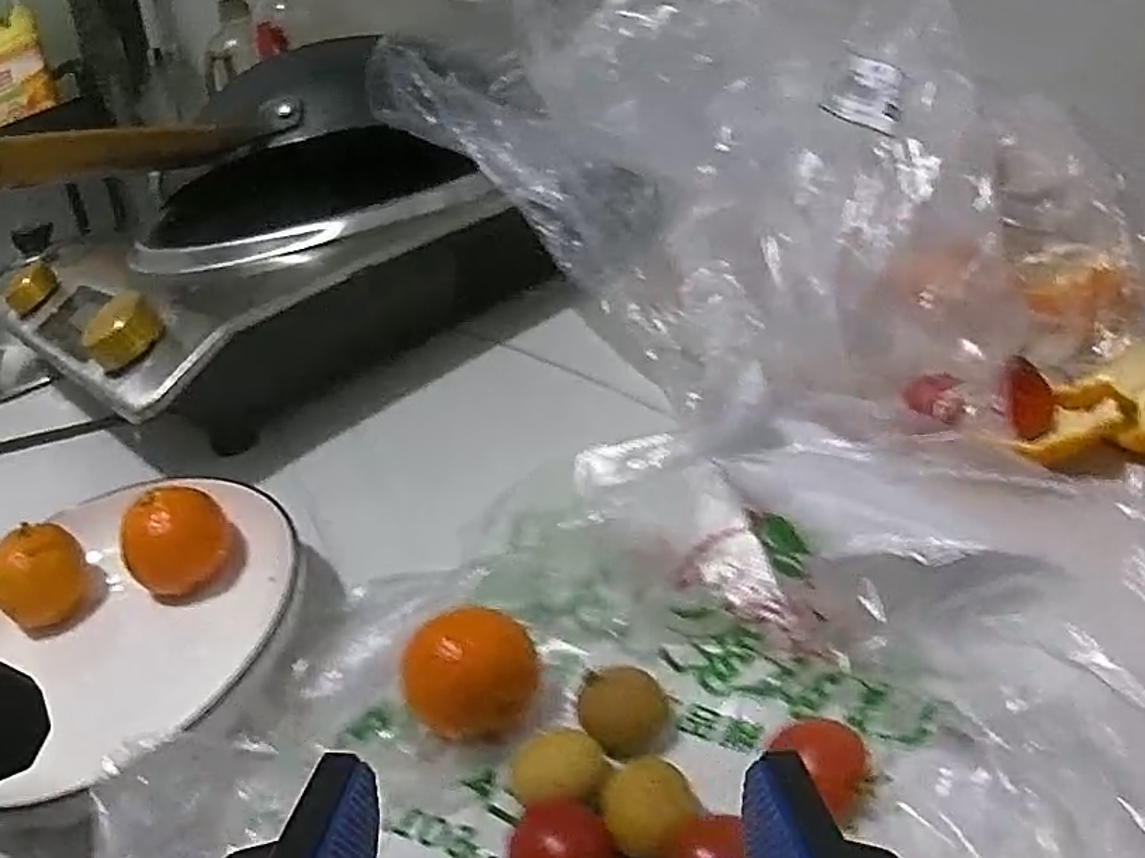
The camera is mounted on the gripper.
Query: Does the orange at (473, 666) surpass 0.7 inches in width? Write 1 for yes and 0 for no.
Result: 1
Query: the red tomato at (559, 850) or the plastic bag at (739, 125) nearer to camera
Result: the red tomato
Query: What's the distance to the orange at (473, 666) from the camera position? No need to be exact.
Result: 9 inches
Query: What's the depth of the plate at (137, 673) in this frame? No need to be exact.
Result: 11 inches
